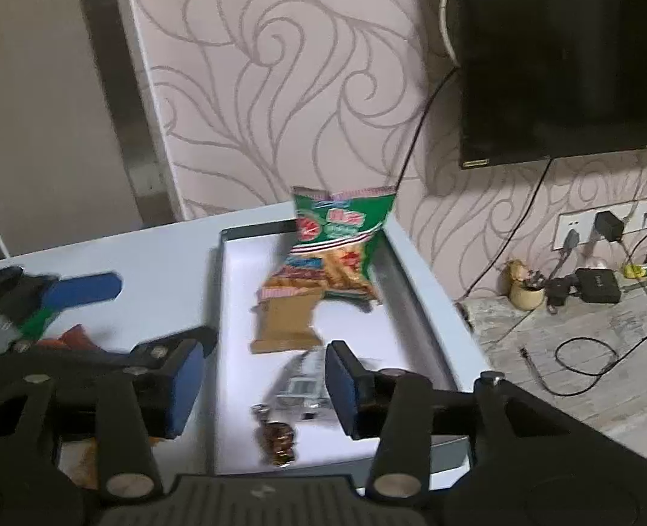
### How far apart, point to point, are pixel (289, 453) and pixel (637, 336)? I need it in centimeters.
86.4 cm

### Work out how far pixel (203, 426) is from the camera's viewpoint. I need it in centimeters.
33.0 cm

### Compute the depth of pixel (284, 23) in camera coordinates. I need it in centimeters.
58.5 cm

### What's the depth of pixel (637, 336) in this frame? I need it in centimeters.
79.4 cm

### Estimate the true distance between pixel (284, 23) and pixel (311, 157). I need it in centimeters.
21.7 cm

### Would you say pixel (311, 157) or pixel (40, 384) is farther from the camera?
pixel (311, 157)

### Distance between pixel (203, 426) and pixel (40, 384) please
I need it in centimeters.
27.5 cm

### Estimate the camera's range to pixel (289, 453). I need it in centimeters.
28.6 cm

